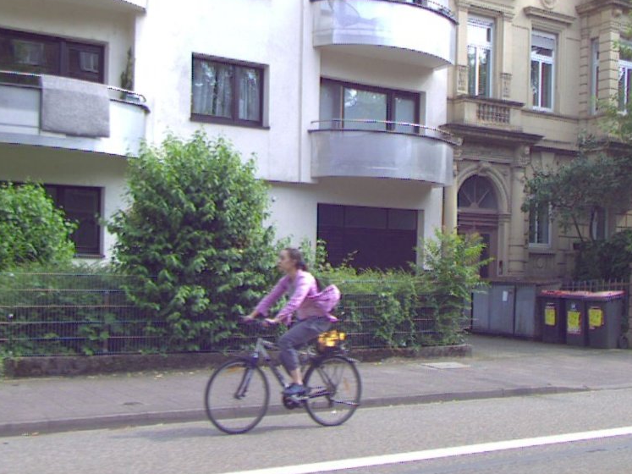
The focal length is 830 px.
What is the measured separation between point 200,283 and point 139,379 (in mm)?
1902

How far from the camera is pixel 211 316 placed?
38.5 feet

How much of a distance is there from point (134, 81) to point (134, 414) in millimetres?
10051

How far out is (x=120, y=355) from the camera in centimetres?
1101

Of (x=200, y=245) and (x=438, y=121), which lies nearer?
(x=200, y=245)

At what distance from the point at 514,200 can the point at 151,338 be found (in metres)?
13.8

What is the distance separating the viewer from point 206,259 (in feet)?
38.3

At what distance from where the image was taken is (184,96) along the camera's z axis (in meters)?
17.6

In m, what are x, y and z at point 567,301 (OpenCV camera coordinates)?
(5.11, 1.28, 17.33)

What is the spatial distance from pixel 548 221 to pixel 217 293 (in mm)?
14940

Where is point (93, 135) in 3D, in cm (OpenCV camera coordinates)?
(-419, -182, 1551)

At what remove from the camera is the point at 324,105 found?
20312mm

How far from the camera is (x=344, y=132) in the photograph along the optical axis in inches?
748

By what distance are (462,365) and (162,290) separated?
465cm

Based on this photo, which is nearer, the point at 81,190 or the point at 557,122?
the point at 81,190

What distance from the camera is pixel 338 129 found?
1899 centimetres

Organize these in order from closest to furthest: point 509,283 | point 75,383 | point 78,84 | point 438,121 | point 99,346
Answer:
point 75,383 < point 99,346 < point 78,84 < point 509,283 < point 438,121

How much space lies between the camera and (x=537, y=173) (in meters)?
21.1

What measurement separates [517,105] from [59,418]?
18.5 m

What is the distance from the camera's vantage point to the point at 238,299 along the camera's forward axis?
475 inches

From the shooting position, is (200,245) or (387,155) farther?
(387,155)

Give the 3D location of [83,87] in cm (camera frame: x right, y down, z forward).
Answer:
(-432, -265, 1530)

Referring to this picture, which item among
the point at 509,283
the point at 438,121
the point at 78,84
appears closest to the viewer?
the point at 78,84
